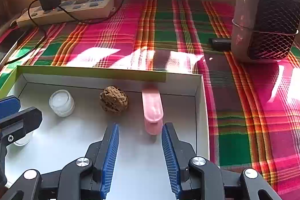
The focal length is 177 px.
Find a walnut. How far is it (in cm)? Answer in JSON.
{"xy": [114, 100], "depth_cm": 16.8}
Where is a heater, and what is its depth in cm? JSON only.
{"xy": [266, 18], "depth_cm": 16.6}
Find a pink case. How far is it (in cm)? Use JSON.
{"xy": [153, 109], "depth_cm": 16.0}
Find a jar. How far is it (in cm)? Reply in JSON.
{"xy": [61, 103], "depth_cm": 17.9}
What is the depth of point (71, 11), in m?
0.337
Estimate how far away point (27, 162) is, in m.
0.149
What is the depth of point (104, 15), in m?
0.340
